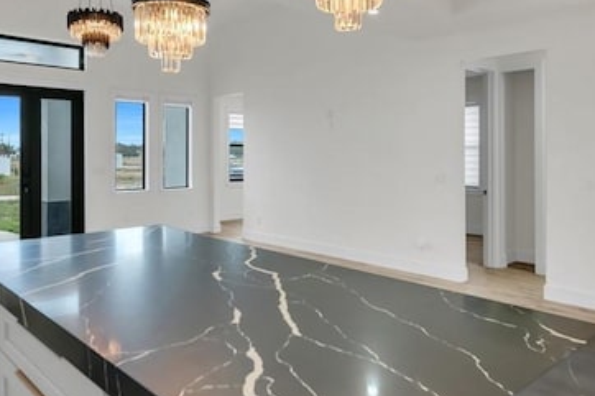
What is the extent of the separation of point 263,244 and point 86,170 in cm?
276

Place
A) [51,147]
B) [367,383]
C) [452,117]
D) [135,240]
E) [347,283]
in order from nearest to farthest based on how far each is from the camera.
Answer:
[367,383] < [347,283] < [135,240] < [452,117] < [51,147]

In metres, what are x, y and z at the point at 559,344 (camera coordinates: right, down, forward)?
(0.62, 0.34, 1.32)

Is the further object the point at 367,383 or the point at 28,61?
the point at 28,61

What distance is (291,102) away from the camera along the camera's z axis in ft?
23.5

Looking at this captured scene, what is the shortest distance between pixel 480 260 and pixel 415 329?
232 inches

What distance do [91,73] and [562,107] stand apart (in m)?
5.85

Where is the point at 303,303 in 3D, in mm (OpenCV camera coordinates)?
(13, 316, 1623)

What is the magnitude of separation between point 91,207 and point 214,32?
3390 mm

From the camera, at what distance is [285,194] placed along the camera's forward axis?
7.41 meters

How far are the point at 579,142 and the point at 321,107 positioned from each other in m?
3.08

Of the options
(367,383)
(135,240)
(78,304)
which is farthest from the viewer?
(135,240)

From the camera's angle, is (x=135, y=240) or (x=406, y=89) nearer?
(x=135, y=240)

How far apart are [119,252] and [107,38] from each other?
114 inches

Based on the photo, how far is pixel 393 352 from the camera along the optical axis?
1.25 m

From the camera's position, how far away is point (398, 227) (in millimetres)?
6182

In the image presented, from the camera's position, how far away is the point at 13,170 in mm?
6515

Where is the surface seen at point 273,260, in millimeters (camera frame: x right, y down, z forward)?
(-106, 255, 2195)

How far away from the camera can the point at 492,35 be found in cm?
525

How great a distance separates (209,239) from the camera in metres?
2.65

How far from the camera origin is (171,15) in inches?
89.2

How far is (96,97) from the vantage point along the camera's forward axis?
7084mm

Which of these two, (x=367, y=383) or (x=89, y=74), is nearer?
(x=367, y=383)
